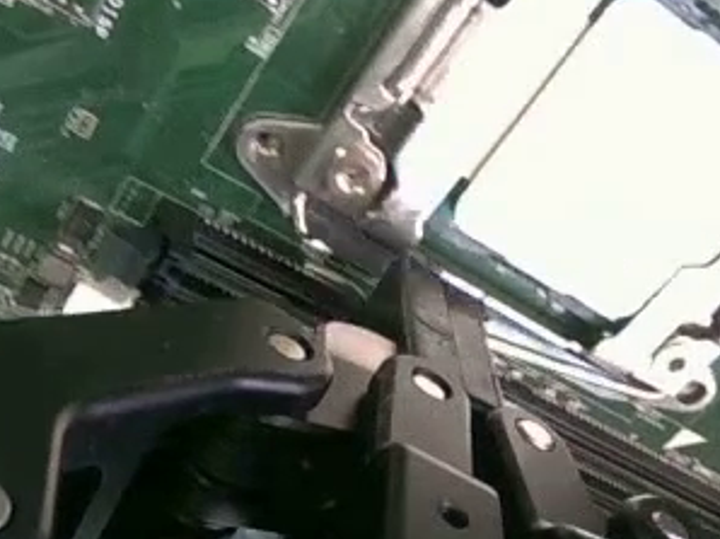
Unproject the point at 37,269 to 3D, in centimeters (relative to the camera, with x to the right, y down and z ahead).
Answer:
(-5.3, 0.0, 15.8)

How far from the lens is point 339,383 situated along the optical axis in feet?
0.389

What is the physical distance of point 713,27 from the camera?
145mm

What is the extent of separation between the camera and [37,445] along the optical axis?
0.078 meters

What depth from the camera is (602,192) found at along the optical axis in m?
0.153

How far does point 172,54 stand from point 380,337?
0.171 feet

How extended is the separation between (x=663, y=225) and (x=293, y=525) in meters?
0.084

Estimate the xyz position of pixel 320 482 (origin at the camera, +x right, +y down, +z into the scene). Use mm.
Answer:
(-5, 25, 110)

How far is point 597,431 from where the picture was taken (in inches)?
7.40

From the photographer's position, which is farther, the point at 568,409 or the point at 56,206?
the point at 568,409

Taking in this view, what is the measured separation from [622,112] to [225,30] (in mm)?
60

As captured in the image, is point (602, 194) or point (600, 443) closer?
point (602, 194)

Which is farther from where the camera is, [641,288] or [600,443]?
[600,443]

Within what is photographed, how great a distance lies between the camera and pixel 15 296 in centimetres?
16.1

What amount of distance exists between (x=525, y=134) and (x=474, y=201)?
13 mm

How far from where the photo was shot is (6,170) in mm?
151

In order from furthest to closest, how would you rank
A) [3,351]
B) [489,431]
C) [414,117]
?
[414,117] → [489,431] → [3,351]

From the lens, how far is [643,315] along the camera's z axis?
16.7 cm

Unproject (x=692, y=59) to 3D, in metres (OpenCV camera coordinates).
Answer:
(0.048, -0.030, 0.143)

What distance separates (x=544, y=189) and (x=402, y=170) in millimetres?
23

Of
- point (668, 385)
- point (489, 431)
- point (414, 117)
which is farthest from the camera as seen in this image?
point (668, 385)

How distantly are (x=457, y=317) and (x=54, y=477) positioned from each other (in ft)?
0.266

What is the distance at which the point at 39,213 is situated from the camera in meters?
0.155
